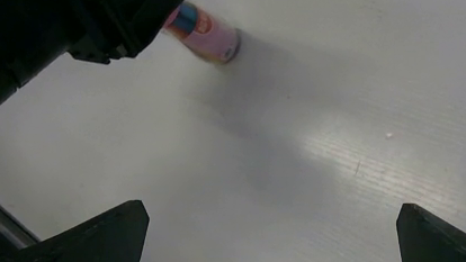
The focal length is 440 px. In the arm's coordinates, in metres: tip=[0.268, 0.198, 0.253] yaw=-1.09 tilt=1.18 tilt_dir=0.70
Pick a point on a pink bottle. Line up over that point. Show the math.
Pink bottle: pixel (205, 34)
Where the gripper would land: (420, 247)
Gap right in the picture ≈ -0.174 m
Gap up in the picture ≈ 0.201 m
Picture right, in the arm's axes = (cos(yaw), sin(yaw)) = (cos(-1.09), sin(-1.09)) = (0.462, -0.887)
Picture up, in the arm's axes = (-sin(yaw), cos(yaw)) = (0.887, 0.462)
Move = gap right · picture right + gap up · picture up = -0.174 · (0.462, -0.887) + 0.201 · (0.887, 0.462) = (0.098, 0.247) m
Target = tip + move = (0.268, 0.198) + (0.098, 0.247) = (0.366, 0.445) m
Distance to move = √(0.098² + 0.247²) = 0.266 m
Already lined up (within 0.02 m)? 0.266 ≥ 0.02, so no
